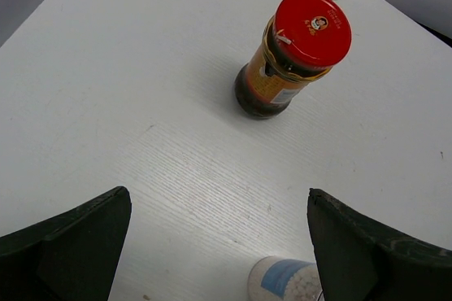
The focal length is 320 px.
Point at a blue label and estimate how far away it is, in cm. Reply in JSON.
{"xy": [275, 280], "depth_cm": 26.6}
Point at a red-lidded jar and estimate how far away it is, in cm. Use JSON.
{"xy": [306, 40], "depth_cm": 24.3}
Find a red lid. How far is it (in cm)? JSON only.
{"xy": [313, 26], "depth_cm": 24.7}
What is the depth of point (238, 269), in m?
0.327
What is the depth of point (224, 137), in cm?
35.4
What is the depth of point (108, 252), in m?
0.124
